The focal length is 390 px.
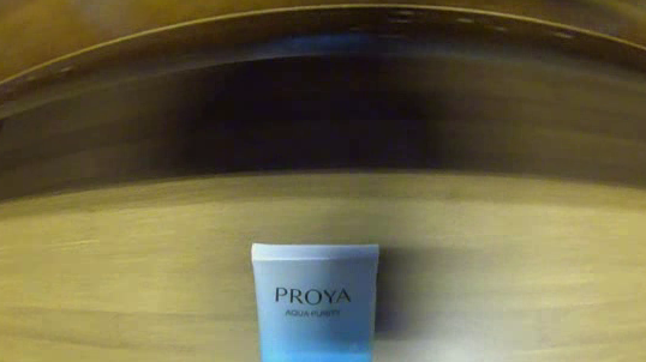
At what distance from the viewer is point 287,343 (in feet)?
0.310

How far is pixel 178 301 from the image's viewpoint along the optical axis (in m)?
0.130

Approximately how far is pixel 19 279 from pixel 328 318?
15.3 centimetres

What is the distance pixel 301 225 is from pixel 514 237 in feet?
0.249

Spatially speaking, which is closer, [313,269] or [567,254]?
[313,269]

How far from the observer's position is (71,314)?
5.23 inches

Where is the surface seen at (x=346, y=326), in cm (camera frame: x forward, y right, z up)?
(9.5, 0.6, -4.3)

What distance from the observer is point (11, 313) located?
0.447 feet

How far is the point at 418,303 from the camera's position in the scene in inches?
4.86

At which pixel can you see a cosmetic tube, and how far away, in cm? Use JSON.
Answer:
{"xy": [315, 360], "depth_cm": 9.4}

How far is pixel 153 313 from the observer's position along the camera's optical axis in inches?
5.10

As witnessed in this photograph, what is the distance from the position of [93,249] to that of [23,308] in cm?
5.6

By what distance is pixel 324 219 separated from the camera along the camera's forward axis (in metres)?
0.135

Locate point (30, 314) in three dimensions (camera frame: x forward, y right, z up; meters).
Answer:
(0.135, -0.136, -0.059)

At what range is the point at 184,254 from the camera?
13.5 cm

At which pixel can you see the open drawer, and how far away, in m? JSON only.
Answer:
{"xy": [563, 337], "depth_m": 0.115}

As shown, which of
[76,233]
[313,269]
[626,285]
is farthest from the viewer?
[76,233]

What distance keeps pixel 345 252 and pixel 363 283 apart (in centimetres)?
1.1
